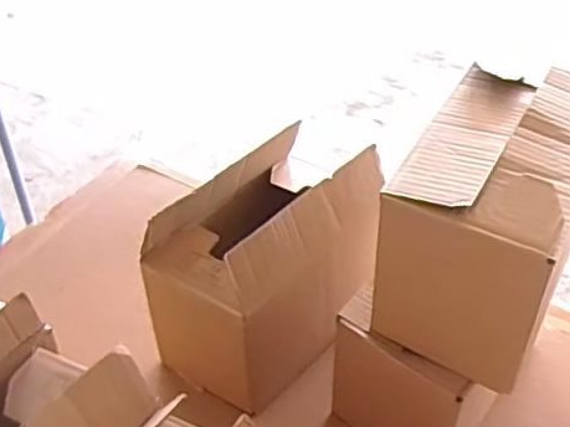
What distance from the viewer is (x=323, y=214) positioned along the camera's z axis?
68.9 centimetres

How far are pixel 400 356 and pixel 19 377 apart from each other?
0.328 meters

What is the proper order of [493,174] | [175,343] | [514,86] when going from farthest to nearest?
[175,343] > [514,86] > [493,174]

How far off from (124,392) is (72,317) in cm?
38.7

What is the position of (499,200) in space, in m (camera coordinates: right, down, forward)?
(0.153, -0.008, 0.510)

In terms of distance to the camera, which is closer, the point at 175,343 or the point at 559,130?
the point at 559,130

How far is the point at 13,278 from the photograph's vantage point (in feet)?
2.980

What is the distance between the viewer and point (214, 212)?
0.761 metres

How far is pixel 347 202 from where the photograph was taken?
711 millimetres

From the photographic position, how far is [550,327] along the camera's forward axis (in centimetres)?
82.8

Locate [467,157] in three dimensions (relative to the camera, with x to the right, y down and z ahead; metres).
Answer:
(0.140, -0.042, 0.547)

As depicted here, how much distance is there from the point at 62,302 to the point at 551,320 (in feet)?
1.984

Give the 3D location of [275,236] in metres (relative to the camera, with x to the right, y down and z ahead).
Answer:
(-0.009, 0.022, 0.646)

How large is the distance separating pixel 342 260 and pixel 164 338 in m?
0.217

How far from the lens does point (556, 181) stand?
520mm

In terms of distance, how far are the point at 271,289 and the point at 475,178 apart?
22.2 cm

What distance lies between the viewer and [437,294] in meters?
0.553

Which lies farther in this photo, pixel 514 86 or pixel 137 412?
pixel 514 86

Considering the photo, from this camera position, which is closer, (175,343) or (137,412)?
(137,412)

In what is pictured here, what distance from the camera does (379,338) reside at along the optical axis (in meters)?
0.620

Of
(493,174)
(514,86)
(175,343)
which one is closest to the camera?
(493,174)

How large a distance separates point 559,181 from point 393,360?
0.210 meters

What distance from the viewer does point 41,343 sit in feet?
2.082
